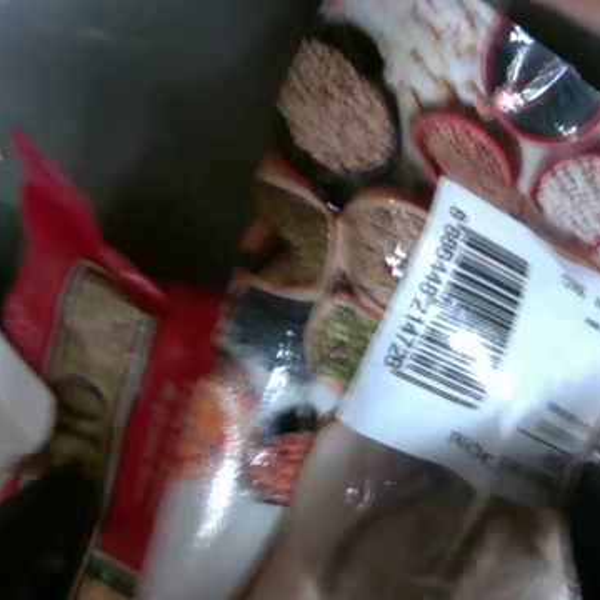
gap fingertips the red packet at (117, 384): 0.038 m
